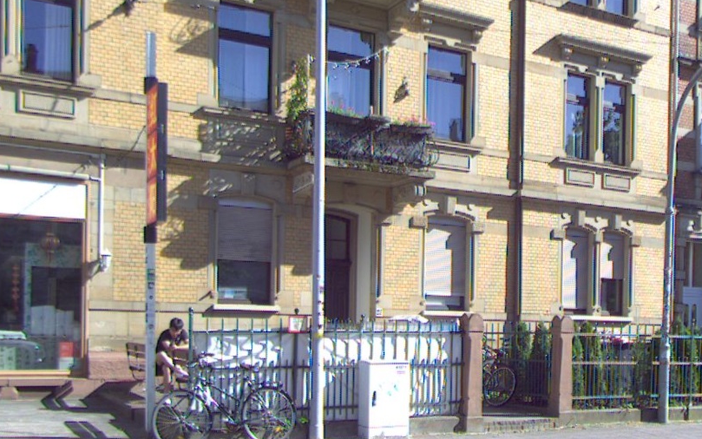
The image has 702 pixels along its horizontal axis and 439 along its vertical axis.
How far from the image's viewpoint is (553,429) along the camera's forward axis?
11.6m

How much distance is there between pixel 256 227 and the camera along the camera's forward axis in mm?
17426

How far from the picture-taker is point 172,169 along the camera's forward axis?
1664cm

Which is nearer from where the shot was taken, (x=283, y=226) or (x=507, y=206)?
(x=283, y=226)

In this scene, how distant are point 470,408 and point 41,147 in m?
8.73

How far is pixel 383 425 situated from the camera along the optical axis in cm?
1094

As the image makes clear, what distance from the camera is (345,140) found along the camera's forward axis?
55.9 ft

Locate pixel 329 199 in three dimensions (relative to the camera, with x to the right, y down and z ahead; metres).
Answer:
(-0.44, -0.41, 19.19)

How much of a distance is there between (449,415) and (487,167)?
9007 mm

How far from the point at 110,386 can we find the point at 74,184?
3495 millimetres

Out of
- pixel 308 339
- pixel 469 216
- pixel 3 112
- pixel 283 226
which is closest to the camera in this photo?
pixel 308 339

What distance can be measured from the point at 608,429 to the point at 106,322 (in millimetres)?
9056

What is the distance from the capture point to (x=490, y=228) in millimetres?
19655

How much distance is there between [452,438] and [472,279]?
359 inches

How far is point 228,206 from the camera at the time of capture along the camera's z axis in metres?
17.3

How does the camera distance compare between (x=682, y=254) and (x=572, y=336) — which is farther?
(x=682, y=254)

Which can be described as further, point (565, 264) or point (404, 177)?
point (565, 264)

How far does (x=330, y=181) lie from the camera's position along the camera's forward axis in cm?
1797

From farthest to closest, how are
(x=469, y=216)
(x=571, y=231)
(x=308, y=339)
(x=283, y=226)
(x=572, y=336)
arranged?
(x=571, y=231), (x=469, y=216), (x=283, y=226), (x=572, y=336), (x=308, y=339)

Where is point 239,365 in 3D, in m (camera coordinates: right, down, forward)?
(-1.36, 1.73, 10.60)

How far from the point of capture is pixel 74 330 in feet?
51.4

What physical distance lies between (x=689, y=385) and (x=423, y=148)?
754 centimetres

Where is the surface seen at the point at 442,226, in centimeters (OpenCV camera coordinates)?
(207, 15, 1933)
